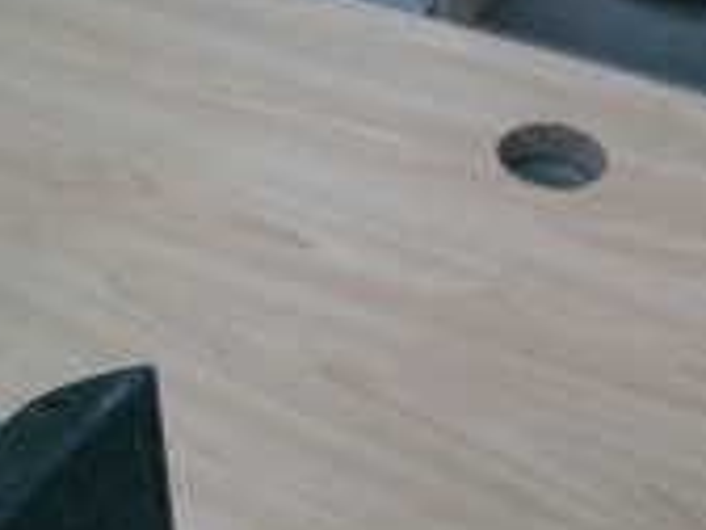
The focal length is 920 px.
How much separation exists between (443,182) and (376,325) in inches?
3.52

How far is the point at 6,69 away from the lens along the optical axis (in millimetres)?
461

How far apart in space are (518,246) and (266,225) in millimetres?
100

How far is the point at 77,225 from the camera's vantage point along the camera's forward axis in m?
0.376

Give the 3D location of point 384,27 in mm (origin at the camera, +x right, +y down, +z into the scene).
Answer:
(18, -123, 491)

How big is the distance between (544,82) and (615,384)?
0.196 m

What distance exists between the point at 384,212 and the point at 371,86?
0.310ft

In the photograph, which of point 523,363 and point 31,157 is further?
point 31,157

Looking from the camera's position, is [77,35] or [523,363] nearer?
[523,363]

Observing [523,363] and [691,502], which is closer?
[691,502]

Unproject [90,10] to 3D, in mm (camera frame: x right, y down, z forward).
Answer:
(-132, -129, 504)

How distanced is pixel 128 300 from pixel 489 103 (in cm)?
19.5

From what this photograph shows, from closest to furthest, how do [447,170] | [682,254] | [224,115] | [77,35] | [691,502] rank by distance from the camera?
[691,502], [682,254], [447,170], [224,115], [77,35]

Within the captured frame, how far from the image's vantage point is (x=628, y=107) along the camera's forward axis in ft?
1.427

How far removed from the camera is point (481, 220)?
373 millimetres

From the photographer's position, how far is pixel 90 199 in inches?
15.28

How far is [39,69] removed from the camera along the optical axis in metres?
0.461

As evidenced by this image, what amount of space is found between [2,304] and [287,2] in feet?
0.803

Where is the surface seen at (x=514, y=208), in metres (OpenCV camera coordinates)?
(0.068, -0.023, 0.379)

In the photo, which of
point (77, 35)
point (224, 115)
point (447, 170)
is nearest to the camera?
point (447, 170)

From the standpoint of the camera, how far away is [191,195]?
1.276 ft

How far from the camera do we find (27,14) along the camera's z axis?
49.9cm

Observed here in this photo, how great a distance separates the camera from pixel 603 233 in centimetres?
36.6
